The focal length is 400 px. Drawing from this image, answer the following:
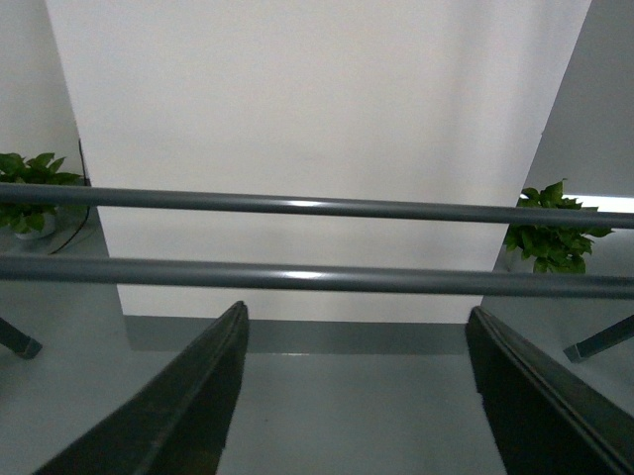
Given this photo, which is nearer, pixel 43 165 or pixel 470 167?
pixel 470 167

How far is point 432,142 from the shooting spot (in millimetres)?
709

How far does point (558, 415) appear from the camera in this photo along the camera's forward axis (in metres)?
0.07

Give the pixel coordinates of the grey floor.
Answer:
[348, 415]

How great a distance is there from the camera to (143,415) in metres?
0.06

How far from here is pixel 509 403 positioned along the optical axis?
0.08m

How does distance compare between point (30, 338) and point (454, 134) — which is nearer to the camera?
point (454, 134)

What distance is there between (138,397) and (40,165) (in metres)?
1.58

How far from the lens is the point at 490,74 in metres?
0.65

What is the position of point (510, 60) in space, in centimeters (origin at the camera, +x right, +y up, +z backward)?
(31.6, 29.7, -63.8)

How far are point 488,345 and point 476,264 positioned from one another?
2.742 ft

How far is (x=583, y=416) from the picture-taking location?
0.07 meters

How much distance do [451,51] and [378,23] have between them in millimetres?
127

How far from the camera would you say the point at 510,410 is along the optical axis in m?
0.08

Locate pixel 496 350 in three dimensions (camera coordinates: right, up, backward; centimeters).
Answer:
(3.9, -2.3, -8.4)

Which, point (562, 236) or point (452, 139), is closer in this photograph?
point (452, 139)

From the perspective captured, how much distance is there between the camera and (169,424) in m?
0.06
